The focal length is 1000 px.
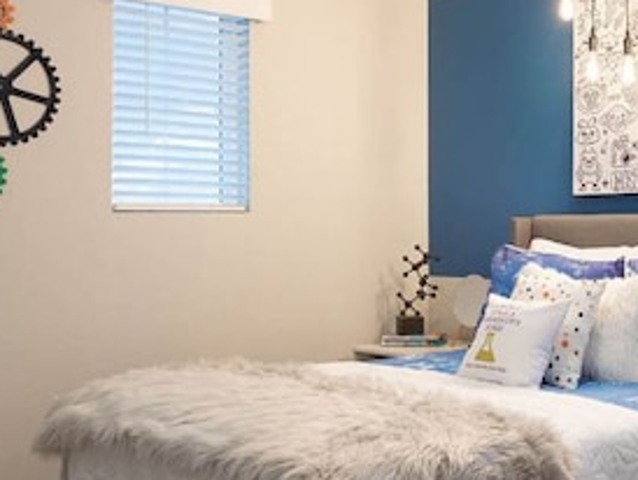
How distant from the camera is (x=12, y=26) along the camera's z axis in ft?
12.6

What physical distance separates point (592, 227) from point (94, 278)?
1.95 meters

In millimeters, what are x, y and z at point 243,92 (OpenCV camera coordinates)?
(-318, -642, 4406)

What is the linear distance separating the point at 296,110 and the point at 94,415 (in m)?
2.05

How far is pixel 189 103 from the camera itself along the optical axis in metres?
4.28

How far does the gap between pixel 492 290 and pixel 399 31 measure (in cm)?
169

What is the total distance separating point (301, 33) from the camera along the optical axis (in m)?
4.54

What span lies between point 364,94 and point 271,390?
90.3 inches

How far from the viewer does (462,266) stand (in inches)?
186

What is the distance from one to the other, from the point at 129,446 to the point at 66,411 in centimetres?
38

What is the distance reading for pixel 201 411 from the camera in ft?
8.51

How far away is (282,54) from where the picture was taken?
4480 millimetres

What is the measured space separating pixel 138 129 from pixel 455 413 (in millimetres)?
2227

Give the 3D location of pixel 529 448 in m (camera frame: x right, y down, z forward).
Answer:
(0.46, 0.46, 2.17)

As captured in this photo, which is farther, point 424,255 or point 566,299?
point 424,255

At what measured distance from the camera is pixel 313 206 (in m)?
4.59

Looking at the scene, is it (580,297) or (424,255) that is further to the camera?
(424,255)

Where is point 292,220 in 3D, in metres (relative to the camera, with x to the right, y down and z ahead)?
(-0.11, -0.09, 4.52)

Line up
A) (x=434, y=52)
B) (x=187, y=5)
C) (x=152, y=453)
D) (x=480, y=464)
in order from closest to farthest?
(x=480, y=464), (x=152, y=453), (x=187, y=5), (x=434, y=52)

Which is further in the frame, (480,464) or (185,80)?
(185,80)

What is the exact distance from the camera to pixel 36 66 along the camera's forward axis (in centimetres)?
388

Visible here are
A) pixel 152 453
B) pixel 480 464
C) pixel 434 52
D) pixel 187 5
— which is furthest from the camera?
pixel 434 52

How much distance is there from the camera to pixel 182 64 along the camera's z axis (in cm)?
425
